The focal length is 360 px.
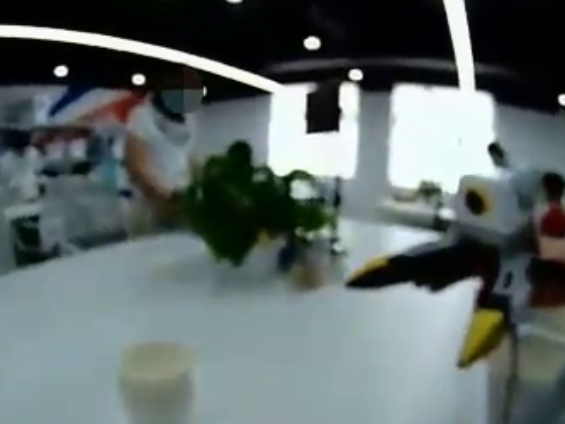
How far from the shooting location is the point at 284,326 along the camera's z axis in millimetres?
626

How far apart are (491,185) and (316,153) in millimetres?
5403

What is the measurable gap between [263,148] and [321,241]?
5.221 metres

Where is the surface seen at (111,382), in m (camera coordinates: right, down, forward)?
(-0.229, 0.221, 0.403)

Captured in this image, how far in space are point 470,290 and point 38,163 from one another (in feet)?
16.575

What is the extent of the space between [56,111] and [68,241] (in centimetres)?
332.3

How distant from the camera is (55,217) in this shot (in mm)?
2137

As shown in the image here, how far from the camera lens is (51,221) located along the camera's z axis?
7.051 feet

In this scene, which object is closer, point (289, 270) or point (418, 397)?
point (418, 397)

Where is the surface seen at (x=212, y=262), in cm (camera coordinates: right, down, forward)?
(-20.1, 14.4, 103.0)

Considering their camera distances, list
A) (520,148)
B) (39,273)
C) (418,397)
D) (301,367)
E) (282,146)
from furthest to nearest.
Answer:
1. (282,146)
2. (520,148)
3. (39,273)
4. (301,367)
5. (418,397)

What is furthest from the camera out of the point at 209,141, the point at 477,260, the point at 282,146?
the point at 209,141

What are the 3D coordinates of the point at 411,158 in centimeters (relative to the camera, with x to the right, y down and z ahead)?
(188.1, -84.2, 505.5)

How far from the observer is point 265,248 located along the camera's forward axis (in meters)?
0.854

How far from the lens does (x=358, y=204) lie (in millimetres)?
5384

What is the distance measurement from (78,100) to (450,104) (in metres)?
5.382

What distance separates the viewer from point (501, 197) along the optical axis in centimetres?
26.5

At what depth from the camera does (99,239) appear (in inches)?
91.83

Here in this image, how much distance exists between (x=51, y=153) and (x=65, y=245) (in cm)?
294.2

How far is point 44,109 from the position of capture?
4195 mm

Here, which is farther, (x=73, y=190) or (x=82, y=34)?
(x=82, y=34)

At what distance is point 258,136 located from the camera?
5974mm

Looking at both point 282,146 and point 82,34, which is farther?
point 282,146
